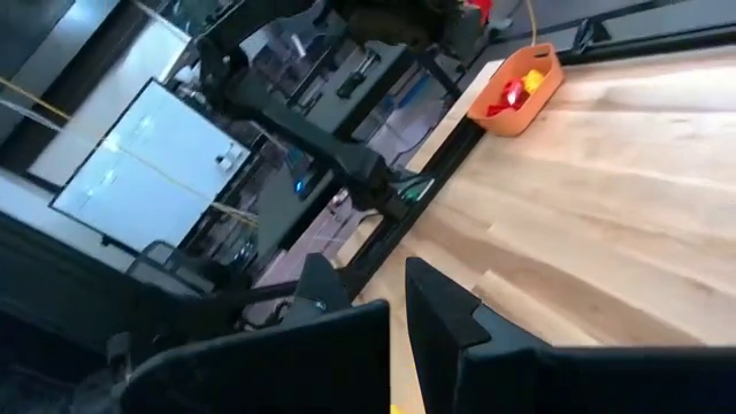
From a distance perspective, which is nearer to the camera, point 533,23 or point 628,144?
point 628,144

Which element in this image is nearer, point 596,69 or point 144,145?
point 596,69

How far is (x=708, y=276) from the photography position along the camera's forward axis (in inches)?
12.01

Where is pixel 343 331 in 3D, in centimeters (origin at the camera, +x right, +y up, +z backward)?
(-0.5, -1.8, -5.5)

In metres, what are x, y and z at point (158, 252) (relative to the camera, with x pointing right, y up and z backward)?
(-1.538, -0.311, -2.625)

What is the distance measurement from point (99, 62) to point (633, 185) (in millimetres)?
3435

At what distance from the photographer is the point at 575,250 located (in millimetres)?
411

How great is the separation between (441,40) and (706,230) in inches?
13.03

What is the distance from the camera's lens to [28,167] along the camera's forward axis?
270.9cm

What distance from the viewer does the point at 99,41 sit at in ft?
8.817

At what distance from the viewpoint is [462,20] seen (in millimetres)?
410

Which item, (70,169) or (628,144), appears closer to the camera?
(628,144)

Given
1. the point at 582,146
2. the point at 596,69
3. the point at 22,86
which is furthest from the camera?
the point at 22,86

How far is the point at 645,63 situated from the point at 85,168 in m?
3.366

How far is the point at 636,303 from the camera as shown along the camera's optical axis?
0.333m

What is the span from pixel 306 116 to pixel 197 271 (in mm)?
2045

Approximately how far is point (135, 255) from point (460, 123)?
308.3 centimetres

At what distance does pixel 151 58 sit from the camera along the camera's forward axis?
9.253 feet

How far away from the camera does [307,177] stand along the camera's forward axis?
111.4 cm

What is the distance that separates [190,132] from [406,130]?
5.958ft

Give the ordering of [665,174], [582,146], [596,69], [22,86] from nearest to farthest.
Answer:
[665,174]
[582,146]
[596,69]
[22,86]

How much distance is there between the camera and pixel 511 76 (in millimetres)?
672

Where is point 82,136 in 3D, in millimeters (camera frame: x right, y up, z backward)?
(-2206, 545, -2778)
